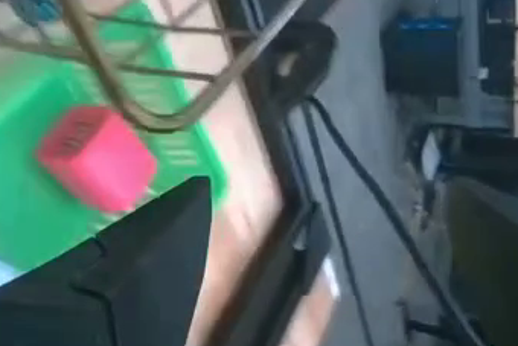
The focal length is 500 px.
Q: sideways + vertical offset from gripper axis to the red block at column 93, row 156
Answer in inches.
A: Left 3.6 inches, then down 1.5 inches
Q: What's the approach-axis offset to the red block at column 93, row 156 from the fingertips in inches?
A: 3.7 inches
